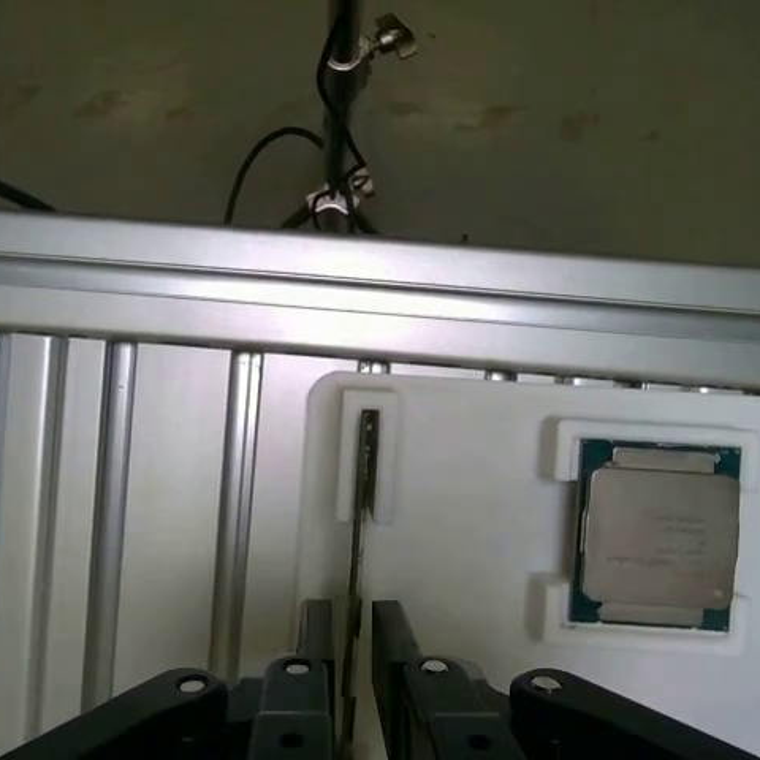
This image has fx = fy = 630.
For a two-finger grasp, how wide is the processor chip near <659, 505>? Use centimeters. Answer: About 4.4 cm
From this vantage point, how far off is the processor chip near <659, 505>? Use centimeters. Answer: About 17.3 cm
